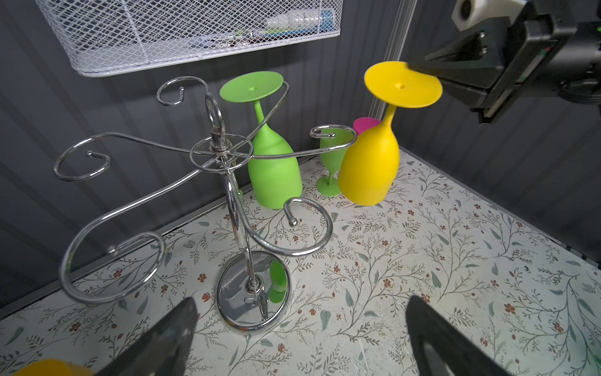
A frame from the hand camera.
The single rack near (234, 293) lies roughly 36.2 centimetres from the fingertips.
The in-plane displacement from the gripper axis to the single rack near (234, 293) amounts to 12.4 centimetres to the left and 26.1 centimetres down.
